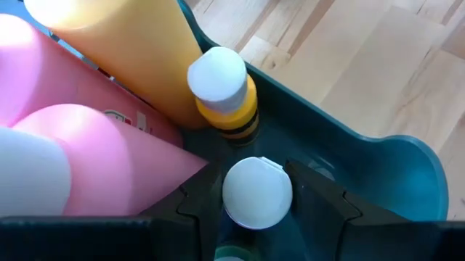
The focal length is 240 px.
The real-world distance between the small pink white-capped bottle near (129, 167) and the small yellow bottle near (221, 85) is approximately 5.4 cm.
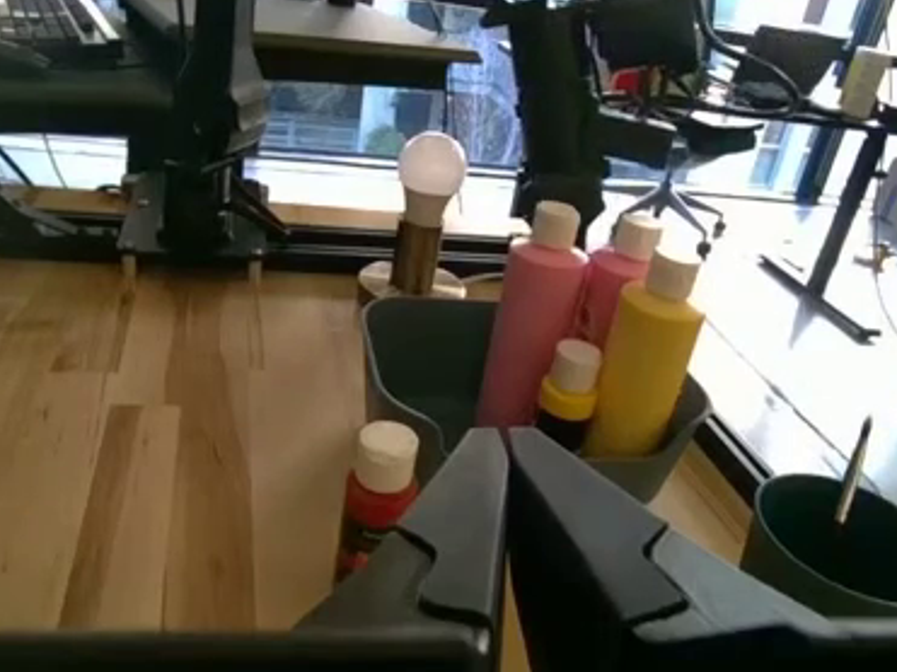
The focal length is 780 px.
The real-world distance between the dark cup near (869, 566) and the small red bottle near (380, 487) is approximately 22.7 cm.
